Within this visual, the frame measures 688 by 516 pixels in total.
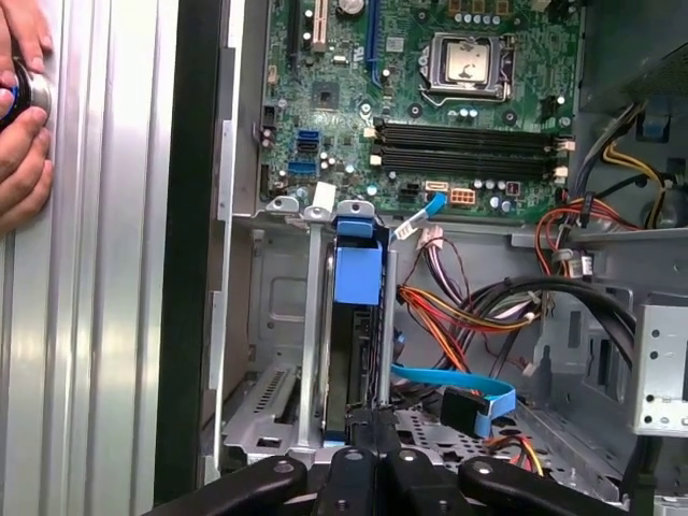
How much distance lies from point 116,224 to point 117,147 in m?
0.07

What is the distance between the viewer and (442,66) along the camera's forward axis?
33.0cm

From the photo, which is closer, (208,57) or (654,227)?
(208,57)

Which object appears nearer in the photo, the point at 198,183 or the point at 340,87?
the point at 198,183

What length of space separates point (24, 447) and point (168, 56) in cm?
35.7

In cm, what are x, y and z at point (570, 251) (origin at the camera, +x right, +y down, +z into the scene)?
(16.3, -0.9, 30.4)

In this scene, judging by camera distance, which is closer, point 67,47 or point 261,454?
point 261,454

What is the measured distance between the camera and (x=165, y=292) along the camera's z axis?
0.601 feet

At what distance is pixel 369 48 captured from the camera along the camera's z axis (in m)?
0.33

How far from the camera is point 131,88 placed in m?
0.35

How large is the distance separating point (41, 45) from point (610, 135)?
459 millimetres

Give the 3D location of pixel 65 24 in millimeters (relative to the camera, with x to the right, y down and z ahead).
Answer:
(-235, -202, 355)

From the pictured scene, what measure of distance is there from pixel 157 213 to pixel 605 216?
0.35 meters

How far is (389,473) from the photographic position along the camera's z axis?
111 millimetres

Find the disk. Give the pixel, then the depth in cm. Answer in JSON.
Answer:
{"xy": [357, 274], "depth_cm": 19.9}

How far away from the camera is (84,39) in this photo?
35.5 cm

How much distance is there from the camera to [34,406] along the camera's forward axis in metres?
0.36

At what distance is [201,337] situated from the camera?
7.26 inches

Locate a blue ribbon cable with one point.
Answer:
(453, 380)
